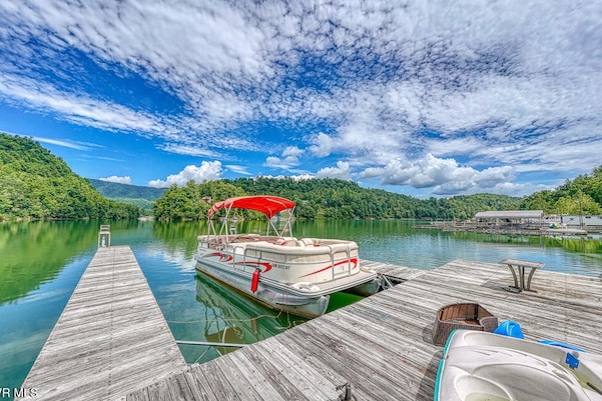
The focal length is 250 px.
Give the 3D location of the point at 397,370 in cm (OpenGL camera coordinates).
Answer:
(115, -204, -297)

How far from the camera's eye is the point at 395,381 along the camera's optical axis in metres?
2.77

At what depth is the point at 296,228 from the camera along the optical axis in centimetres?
4454

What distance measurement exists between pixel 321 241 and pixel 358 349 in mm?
5408

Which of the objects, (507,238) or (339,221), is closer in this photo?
(507,238)

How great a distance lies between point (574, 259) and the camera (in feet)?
55.9

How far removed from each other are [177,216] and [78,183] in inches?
1209

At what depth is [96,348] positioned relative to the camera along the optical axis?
12.8 ft

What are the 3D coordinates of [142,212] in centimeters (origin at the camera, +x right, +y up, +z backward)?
(-4860, -389, -7702)

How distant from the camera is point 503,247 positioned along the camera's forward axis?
24329mm

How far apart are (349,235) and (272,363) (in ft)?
94.4

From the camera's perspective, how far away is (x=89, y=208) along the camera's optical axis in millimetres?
58930

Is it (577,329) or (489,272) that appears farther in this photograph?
(489,272)

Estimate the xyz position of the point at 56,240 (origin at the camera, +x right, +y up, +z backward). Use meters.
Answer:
(-20.80, -3.47, -21.43)

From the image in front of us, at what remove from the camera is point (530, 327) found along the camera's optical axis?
4.13m

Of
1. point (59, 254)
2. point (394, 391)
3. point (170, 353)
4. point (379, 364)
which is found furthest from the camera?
point (59, 254)

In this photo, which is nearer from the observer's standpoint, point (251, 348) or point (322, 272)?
point (251, 348)

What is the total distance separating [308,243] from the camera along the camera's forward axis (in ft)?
25.7

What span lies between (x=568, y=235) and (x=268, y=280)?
149 feet

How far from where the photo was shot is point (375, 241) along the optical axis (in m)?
26.3

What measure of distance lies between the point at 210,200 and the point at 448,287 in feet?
226

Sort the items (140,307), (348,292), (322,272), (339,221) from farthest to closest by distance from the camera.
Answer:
(339,221), (348,292), (322,272), (140,307)

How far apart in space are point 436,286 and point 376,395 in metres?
4.81
